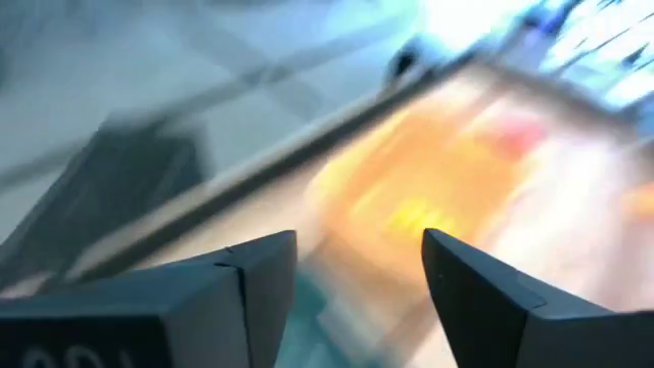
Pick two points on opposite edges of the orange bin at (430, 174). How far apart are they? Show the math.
Real size ≈ 16.1 cm
Edges: (385, 121), (476, 242)
Size in the image = sqrt((476 - 385)^2 + (242 - 121)^2) = 151 px
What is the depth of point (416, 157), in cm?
41.6
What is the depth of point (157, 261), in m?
0.309
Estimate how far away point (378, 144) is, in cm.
37.2
